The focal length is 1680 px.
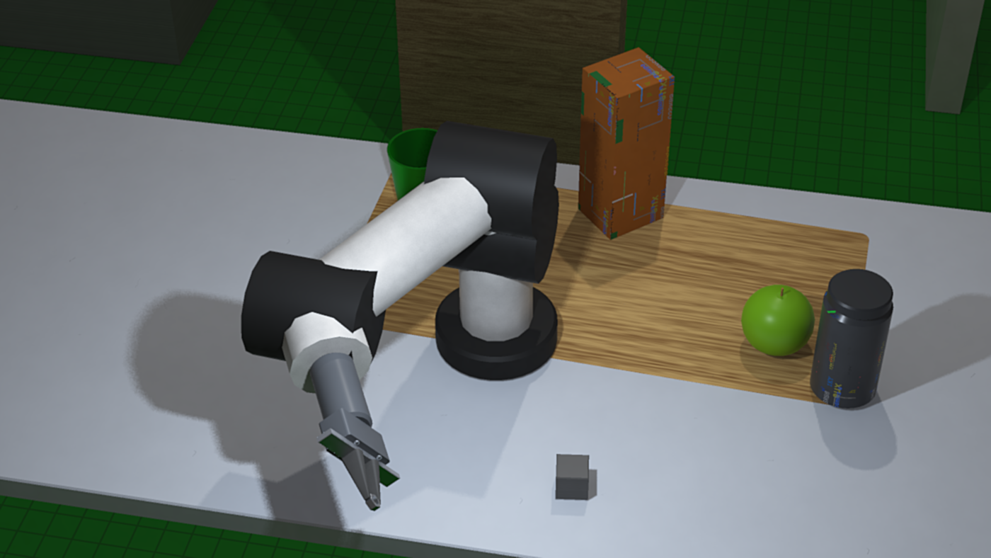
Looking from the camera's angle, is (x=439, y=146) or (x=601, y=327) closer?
(x=439, y=146)

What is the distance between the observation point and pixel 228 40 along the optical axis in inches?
156.58

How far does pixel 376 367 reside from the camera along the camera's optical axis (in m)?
1.829

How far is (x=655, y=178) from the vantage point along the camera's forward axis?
6.438 feet

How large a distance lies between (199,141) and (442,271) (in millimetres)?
402

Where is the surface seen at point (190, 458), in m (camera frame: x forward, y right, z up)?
(1.731, -0.314, -0.185)

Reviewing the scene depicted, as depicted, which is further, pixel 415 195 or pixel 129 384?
pixel 129 384

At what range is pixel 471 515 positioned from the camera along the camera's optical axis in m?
1.671

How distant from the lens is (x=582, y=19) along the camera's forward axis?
10.910 ft

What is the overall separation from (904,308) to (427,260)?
591mm

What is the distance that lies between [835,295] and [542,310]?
0.327 m

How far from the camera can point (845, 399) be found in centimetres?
176.1

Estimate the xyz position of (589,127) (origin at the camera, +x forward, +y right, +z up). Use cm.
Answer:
(192.7, 10.8, 17.3)

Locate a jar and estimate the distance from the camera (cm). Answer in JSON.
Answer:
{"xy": [851, 338], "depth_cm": 170.4}

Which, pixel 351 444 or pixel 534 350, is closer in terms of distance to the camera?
pixel 351 444

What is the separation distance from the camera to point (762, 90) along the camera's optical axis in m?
3.812

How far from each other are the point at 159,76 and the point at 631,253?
7.098ft

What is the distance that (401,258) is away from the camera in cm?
161.4

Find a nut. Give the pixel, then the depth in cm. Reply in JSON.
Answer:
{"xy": [373, 503], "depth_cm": 145.9}
